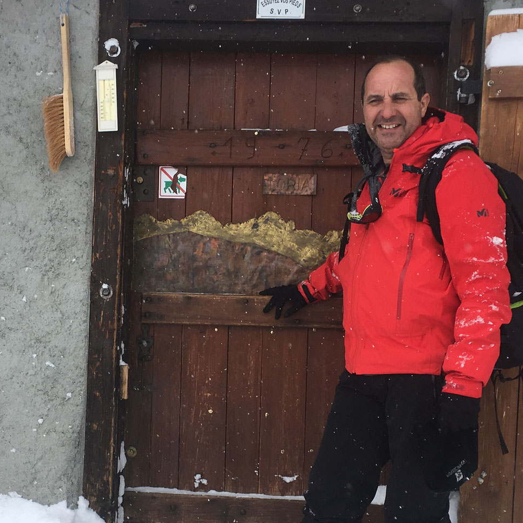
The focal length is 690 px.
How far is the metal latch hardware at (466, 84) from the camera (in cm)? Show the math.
Opposite edges: (467, 66), (467, 104)
Actual span ≈ 14.6 cm
Span in pixels = 104 - 66 = 38 px
Depth = focal length · actual span / span in pixels = 690 · 14.6 / 38 = 265.1 cm
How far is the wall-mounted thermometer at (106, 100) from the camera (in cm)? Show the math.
Opposite edges: (106, 60), (107, 131)
Actual span ≈ 27.9 cm
Span in pixels = √((107 - 106)² + (131 - 60)²) = 71 px
Depth = focal length · actual span / span in pixels = 690 · 27.9 / 71 = 271.1 cm
